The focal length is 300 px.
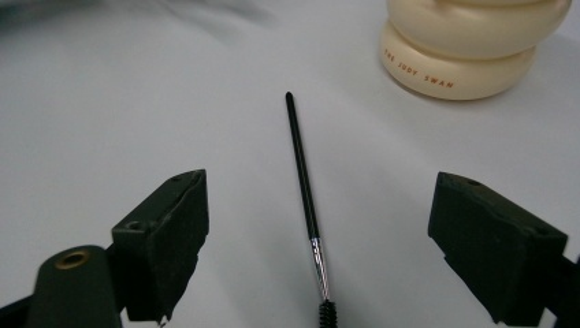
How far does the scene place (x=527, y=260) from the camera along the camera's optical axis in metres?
0.063

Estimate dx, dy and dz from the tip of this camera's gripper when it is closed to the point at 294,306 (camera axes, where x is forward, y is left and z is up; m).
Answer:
(0.026, 0.006, -0.060)

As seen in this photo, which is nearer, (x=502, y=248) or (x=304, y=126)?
(x=502, y=248)

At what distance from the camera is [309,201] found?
166 mm

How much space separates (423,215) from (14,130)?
300mm

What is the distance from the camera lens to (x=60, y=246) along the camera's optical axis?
0.169 m

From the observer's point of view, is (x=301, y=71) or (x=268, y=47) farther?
(x=268, y=47)

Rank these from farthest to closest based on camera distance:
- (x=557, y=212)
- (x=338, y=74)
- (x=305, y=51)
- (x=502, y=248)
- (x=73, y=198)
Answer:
(x=305, y=51) > (x=338, y=74) > (x=73, y=198) > (x=557, y=212) > (x=502, y=248)

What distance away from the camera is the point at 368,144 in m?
0.190

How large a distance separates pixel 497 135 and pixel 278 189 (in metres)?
0.140

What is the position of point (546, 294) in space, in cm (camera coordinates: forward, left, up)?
(6.5, -5.6, -2.9)

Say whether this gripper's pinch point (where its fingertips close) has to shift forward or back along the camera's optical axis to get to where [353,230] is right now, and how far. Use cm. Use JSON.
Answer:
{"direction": "forward", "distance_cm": 4.5}

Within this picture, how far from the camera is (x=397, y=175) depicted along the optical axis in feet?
0.570

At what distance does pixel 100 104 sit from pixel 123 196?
0.331 ft

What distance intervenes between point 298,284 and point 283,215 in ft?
0.126

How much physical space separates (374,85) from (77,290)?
0.213 m

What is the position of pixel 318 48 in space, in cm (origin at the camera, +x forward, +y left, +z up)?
(25.5, -2.4, 9.9)

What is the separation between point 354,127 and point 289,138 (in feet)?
0.146

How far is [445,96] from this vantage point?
0.196 meters

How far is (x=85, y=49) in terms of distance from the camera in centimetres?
29.0

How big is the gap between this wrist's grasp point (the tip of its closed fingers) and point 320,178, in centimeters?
6.7

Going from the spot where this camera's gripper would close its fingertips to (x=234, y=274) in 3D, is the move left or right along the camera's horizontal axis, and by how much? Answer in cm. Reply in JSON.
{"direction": "left", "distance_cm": 3.7}

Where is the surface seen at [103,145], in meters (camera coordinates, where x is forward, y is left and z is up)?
(0.212, 0.134, 0.013)

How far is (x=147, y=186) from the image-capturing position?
0.616 feet

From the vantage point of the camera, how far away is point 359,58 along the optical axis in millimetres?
242

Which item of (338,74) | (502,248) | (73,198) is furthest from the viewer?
(338,74)

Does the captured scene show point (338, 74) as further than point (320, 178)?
Yes
